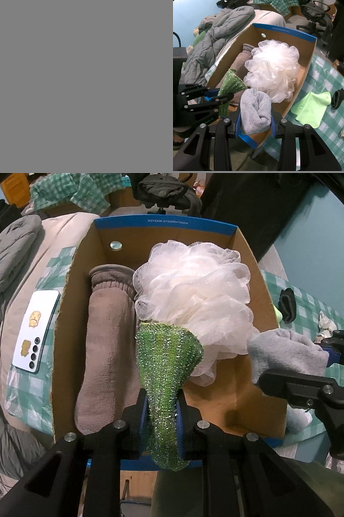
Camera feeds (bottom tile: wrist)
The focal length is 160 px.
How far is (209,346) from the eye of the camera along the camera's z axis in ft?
0.478

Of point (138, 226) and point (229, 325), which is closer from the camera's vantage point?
point (229, 325)

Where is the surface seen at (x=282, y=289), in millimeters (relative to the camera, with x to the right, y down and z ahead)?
(275, -139, 319)

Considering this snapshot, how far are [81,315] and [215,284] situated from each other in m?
0.149

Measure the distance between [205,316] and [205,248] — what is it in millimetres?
89

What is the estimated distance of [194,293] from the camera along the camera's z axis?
0.478 ft

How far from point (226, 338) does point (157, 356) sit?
0.068m

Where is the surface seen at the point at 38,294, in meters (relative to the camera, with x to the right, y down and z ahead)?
(-0.265, -0.107, 0.234)

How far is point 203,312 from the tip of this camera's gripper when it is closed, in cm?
8.0

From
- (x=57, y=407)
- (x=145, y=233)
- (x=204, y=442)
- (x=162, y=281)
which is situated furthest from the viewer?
(x=145, y=233)

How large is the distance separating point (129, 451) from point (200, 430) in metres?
0.036

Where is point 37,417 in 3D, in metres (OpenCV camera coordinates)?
(-0.222, 0.120, 0.183)

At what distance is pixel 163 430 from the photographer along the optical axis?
0.291ft

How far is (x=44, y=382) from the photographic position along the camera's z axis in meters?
0.202

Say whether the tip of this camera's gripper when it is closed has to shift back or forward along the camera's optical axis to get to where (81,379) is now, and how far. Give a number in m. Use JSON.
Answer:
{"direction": "forward", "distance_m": 0.028}

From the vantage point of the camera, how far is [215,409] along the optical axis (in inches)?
8.99

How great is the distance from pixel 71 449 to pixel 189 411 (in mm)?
68

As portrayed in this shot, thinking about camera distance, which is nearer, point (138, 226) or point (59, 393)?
point (59, 393)

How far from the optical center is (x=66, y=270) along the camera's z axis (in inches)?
10.21

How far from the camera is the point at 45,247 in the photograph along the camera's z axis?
55.3 cm

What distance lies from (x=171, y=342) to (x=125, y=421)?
60 millimetres

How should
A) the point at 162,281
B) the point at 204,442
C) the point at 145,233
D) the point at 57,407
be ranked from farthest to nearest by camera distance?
the point at 145,233
the point at 162,281
the point at 57,407
the point at 204,442

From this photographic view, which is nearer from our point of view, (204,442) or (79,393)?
(204,442)

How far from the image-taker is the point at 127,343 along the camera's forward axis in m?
0.179

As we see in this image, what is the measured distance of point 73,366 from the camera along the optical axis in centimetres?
14.5

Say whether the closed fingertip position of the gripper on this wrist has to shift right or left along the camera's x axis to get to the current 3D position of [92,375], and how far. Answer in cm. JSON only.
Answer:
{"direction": "left", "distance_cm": 6.7}

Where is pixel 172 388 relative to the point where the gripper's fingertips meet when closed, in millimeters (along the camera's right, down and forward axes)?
(10, -12, -26)
